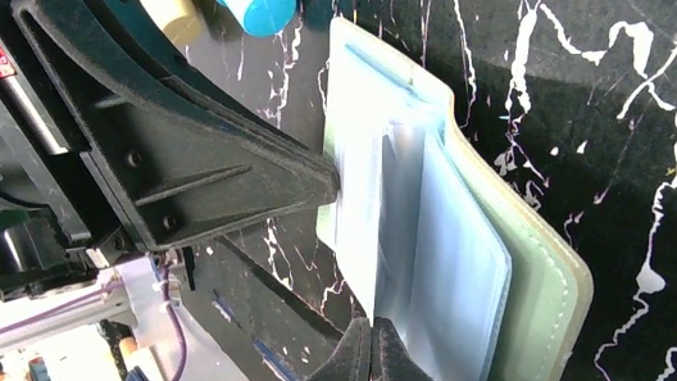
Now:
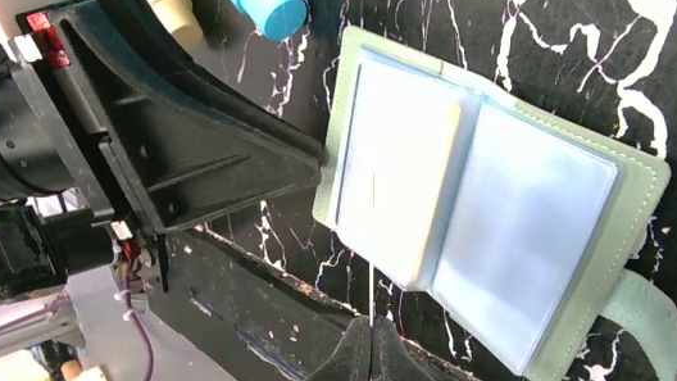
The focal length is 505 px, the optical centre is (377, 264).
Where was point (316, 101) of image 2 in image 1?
[312, 108]
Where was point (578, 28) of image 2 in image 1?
[622, 28]
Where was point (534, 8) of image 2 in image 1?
out of view
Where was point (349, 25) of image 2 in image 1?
[340, 17]
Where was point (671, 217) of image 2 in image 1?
out of view
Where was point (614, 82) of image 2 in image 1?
[672, 109]
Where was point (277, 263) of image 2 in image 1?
[285, 281]
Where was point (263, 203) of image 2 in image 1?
[269, 219]
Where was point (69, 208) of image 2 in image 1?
hidden
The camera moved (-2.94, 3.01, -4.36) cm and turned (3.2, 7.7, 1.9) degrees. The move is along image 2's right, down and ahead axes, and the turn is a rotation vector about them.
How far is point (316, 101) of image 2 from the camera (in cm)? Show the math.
In image 1: (312, 108)
Lens distortion: small
With the camera's turn undone = (312, 108) rotated by (-3.2, -7.7, -1.9) degrees = (238, 138)
Shift in x = 238 - 316 = -78 px
Pixels from centre = 238 - 377 = -139 px
Depth = (focal length * move right - pixels from centre * move ahead) / shift = (505 * (-2.94) - (-139) * (-4.36)) / (-78) = (-1484.7 - 606.04) / (-78) = -2090.74 / (-78) = 26.8 cm
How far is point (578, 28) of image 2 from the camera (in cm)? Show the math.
In image 1: (622, 28)
Lens distortion: small
With the camera's turn undone = (622, 28) rotated by (-3.2, -7.7, -1.9) degrees = (531, 66)
Shift in x = 531 - 578 = -47 px
Pixels from centre = 531 - 377 = 154 px
Depth = (focal length * move right - pixels from centre * move ahead) / shift = (505 * (-2.94) - 154 * (-4.36)) / (-47) = (-1484.7 - (-671.44)) / (-47) = -813.26 / (-47) = 17.3 cm
